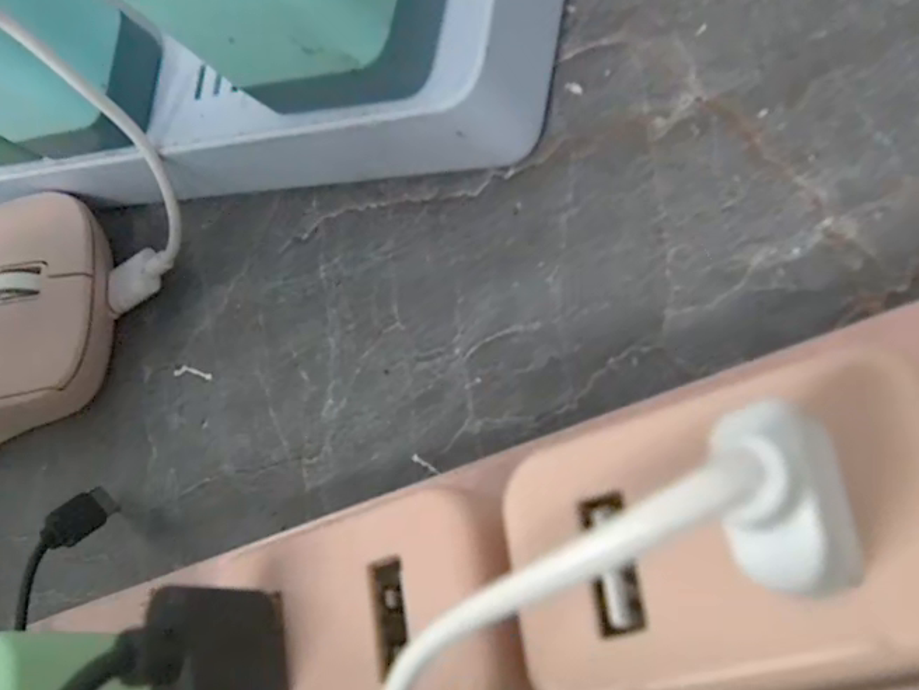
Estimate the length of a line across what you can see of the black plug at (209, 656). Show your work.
Actual size ≈ 1.7 cm
Edges: (136, 656), (285, 656)
Size in the image = 285 - 136 = 149 px
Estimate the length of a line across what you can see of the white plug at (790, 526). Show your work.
Actual size ≈ 1.3 cm
Edges: (754, 402), (811, 596)
Size in the image = √((811 - 754)² + (596 - 402)²) = 202 px
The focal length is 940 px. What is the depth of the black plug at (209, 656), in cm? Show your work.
Depth = focal length × actual size / size in the image = 940 × 1.7 / 149 = 10.7 cm
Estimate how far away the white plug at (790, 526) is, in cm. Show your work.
Depth = focal length × actual size / size in the image = 940 × 1.3 / 202 = 6.0 cm
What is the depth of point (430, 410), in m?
0.20
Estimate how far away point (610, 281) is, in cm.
17.6
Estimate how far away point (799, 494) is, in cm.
6.5
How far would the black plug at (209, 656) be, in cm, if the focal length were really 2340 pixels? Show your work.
Depth = focal length × actual size / size in the image = 2340 × 1.7 / 149 = 26.7 cm
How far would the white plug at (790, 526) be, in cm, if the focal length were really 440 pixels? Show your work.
Depth = focal length × actual size / size in the image = 440 × 1.3 / 202 = 2.8 cm
